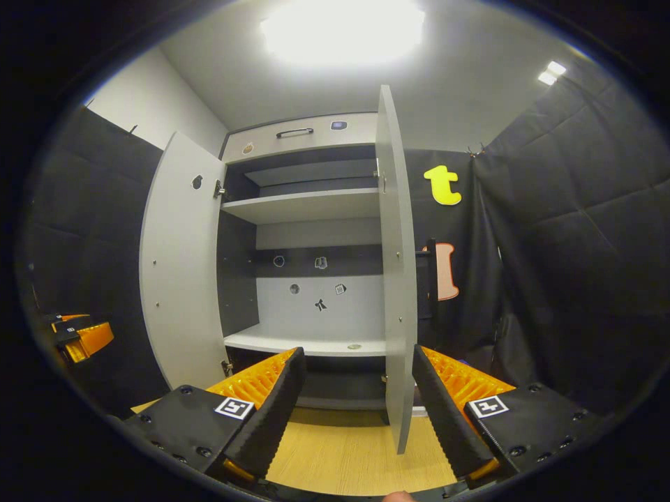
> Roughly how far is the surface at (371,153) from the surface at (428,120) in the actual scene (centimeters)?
Roughly 90.0 centimeters
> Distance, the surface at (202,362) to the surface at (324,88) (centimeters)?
Roughly 228.6 centimeters
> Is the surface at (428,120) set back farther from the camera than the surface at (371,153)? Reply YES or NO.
YES
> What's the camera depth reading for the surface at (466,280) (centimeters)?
Roughly 101.2 centimeters
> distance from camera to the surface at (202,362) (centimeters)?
Roughly 45.5 centimeters
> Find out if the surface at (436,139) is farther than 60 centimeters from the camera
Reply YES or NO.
YES
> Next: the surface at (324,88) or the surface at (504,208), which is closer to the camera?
The surface at (504,208)
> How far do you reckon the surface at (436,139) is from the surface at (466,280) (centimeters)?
Roughly 102.1 centimeters
